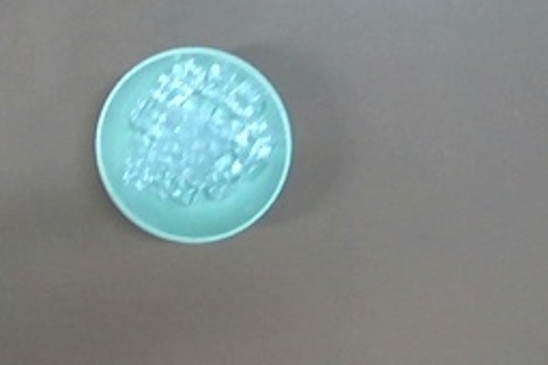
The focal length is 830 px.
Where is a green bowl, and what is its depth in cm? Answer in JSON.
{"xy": [205, 220], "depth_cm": 60.1}
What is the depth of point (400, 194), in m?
0.624
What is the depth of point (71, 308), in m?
0.653
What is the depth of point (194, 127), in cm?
59.3
